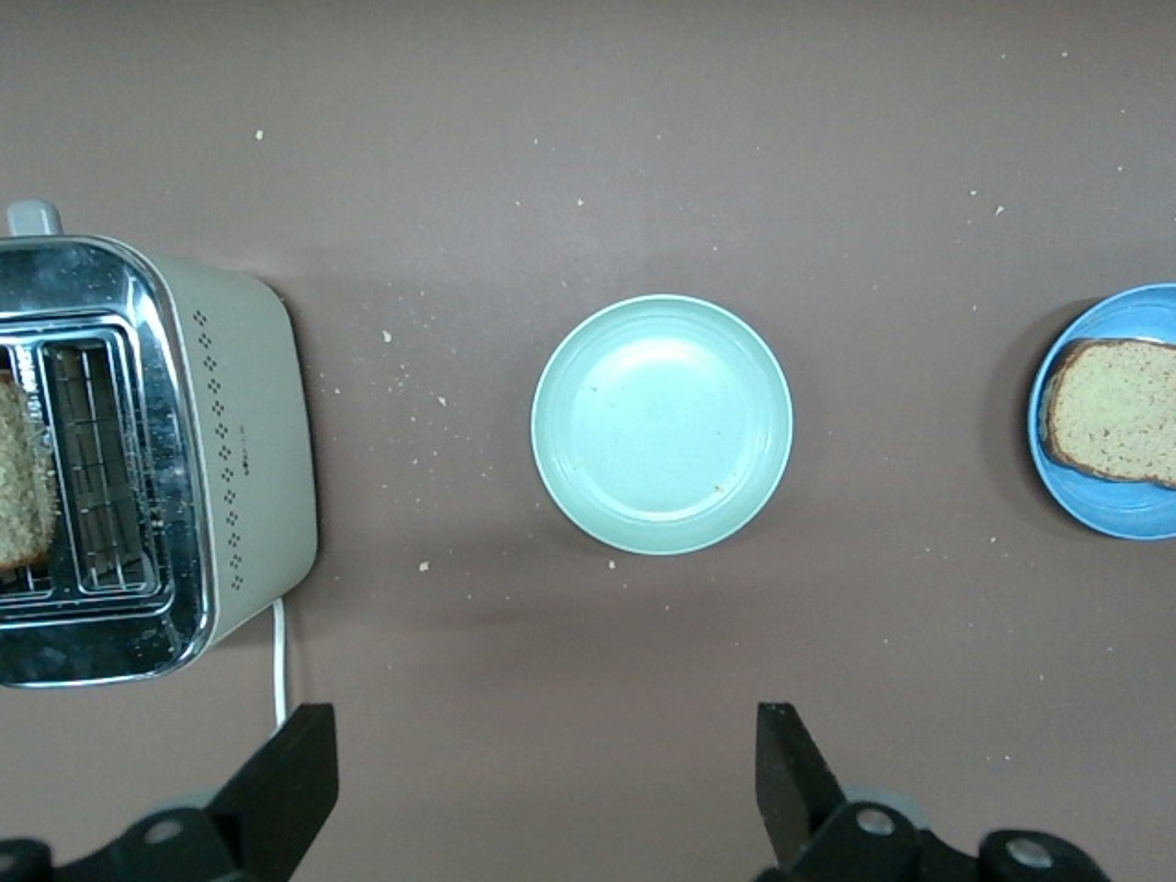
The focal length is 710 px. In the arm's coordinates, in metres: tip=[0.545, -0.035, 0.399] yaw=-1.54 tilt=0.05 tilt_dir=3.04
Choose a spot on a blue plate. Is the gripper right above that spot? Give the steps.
Blue plate: pixel (664, 403)
Where the gripper would land: (584, 456)
Error right in the image ≈ 0.063 m
Error up in the image ≈ 0.040 m
Image right, in the arm's axes = (cos(yaw), sin(yaw)) = (cos(-1.54), sin(-1.54)) = (0.031, -1.000)
Image up, in the arm's axes = (-sin(yaw), cos(yaw)) = (1.000, 0.031)
Move = error right * image right + error up * image up = 0.063 * (0.031, -1.000) + 0.040 * (1.000, 0.031) = (0.042, -0.062) m
Target = tip + move = (0.545, -0.035) + (0.042, -0.062) = (0.587, -0.097) m
Distance to move = sqrt(0.042^2 + (-0.062)^2) = 0.075 m
Lined up (within 0.02 m)? 0.075 >= 0.02, so no
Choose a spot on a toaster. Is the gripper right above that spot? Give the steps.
Toaster: pixel (153, 362)
Where the gripper would land: (584, 456)
Error right in the image ≈ -0.223 m
Error up in the image ≈ 0.082 m
Image right, in the arm's axes = (cos(yaw), sin(yaw)) = (cos(-1.54), sin(-1.54)) = (0.031, -1.000)
Image up, in the arm's axes = (-sin(yaw), cos(yaw)) = (1.000, 0.031)
Move = error right * image right + error up * image up = -0.223 * (0.031, -1.000) + 0.082 * (1.000, 0.031) = (0.075, 0.226) m
Target = tip + move = (0.545, -0.035) + (0.075, 0.226) = (0.620, 0.191) m
Distance to move = sqrt(0.075^2 + 0.226^2) = 0.238 m
Lined up (within 0.02 m)? 0.238 >= 0.02, so no
